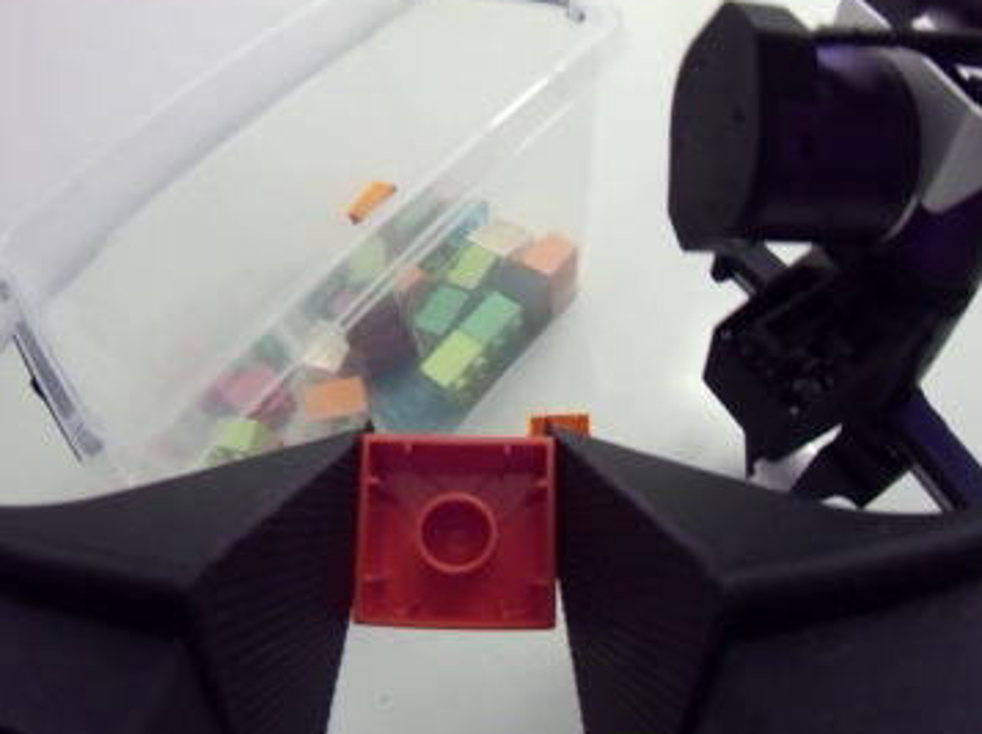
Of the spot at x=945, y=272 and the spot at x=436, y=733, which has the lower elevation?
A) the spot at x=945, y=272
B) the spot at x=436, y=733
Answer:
B
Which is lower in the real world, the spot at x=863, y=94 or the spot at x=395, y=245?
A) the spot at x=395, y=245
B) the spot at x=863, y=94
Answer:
A
